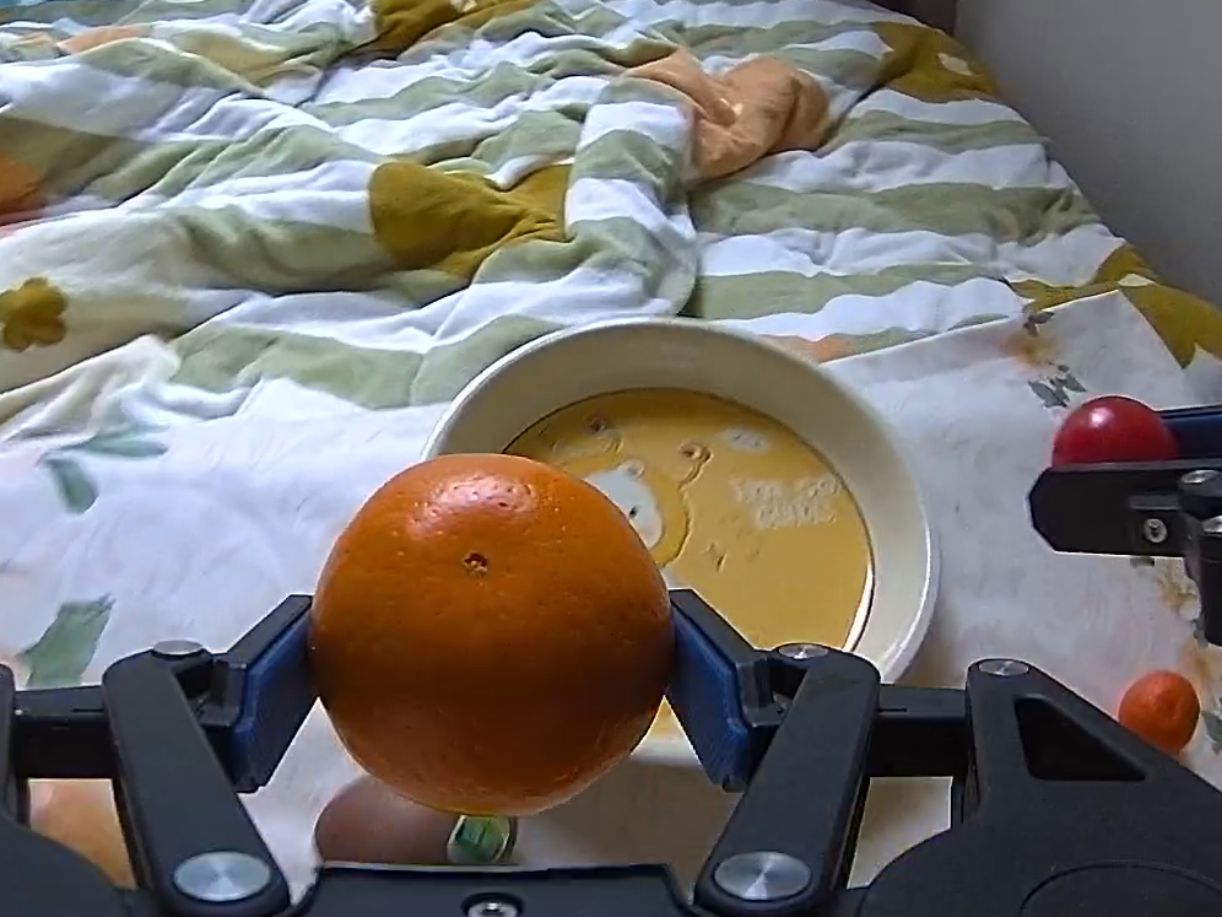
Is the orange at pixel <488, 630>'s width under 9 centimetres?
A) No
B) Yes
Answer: B
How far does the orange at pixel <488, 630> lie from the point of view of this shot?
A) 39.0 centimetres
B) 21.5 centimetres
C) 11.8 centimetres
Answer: C
